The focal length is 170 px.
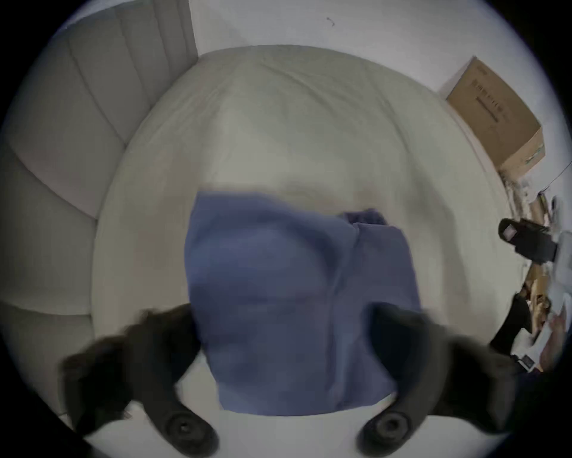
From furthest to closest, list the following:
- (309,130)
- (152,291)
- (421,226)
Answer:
(309,130) → (421,226) → (152,291)

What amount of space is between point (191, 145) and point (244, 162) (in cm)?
9.8

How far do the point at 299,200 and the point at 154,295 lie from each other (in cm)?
20.6

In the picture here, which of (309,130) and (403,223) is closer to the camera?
(403,223)

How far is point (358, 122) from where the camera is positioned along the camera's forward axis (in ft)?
0.772

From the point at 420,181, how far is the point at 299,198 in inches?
7.90

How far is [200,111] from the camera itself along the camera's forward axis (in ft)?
0.774

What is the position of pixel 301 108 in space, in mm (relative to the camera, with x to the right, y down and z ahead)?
(26, -204, 238)

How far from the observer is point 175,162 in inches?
7.77

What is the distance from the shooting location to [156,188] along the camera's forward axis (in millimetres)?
184

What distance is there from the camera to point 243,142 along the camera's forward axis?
208 millimetres

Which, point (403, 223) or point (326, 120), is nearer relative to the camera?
point (403, 223)

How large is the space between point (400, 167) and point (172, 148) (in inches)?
13.94

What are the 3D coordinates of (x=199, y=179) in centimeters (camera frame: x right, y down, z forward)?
(-10.8, -6.3, 18.9)

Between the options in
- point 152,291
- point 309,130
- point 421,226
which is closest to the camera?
point 152,291

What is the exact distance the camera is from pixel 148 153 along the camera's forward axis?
20.5cm

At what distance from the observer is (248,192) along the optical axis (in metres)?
0.182

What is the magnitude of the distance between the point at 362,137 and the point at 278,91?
184 millimetres

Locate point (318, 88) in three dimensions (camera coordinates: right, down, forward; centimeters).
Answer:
(6.7, -29.6, 26.9)

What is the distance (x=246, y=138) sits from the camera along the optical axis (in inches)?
8.28

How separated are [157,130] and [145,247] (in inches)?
9.06

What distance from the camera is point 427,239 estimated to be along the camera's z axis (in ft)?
0.571
